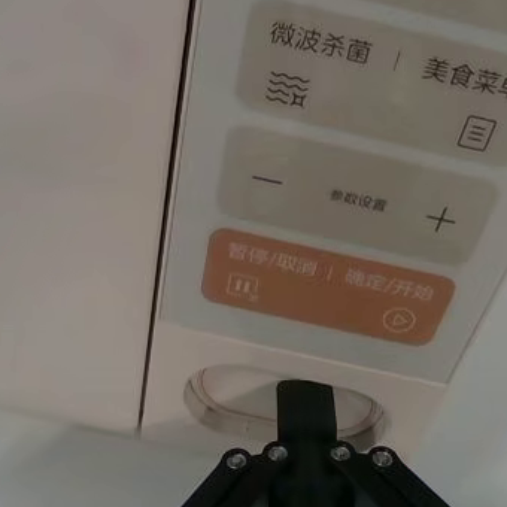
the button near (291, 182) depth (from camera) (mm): 126
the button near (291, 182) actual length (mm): 58
